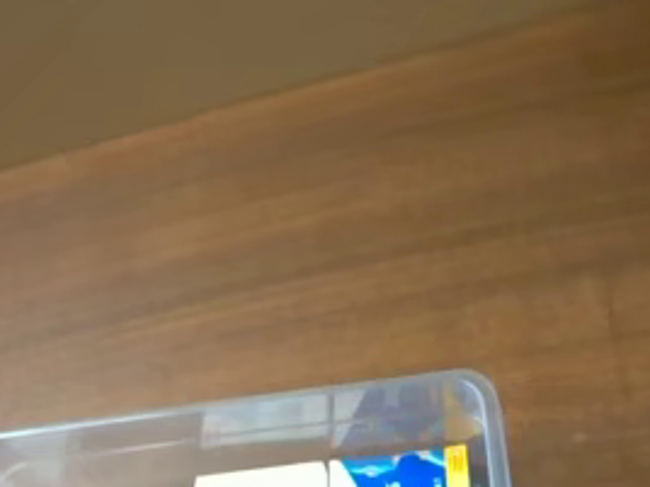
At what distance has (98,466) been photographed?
0.482m

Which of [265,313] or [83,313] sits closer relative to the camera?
[265,313]

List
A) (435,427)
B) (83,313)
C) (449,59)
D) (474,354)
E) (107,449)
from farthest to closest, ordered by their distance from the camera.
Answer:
1. (449,59)
2. (83,313)
3. (474,354)
4. (107,449)
5. (435,427)

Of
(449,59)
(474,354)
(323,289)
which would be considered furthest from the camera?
(449,59)

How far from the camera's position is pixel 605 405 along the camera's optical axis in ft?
1.505

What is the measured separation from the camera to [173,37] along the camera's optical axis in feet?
2.332

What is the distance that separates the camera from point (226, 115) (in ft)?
2.491

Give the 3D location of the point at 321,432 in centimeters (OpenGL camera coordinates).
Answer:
(-0.2, -10.6, -43.9)

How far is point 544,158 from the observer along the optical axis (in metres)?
0.598

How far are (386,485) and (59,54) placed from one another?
1.634 ft

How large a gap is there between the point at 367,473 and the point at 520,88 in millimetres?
367

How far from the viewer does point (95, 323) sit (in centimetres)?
63.9

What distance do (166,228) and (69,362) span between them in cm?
13.8

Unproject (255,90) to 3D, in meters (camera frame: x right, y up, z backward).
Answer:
(-0.064, 0.144, -0.758)

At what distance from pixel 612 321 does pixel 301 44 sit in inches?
15.09

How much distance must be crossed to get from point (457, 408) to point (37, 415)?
0.343 m

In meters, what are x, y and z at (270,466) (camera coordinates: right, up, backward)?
(-0.032, -0.132, -0.464)

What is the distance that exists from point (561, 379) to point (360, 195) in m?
0.233

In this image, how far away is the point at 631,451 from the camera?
43.6 centimetres

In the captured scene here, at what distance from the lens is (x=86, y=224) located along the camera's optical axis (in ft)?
2.367

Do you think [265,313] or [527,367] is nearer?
[527,367]

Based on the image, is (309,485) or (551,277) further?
(551,277)

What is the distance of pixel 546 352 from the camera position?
0.494m
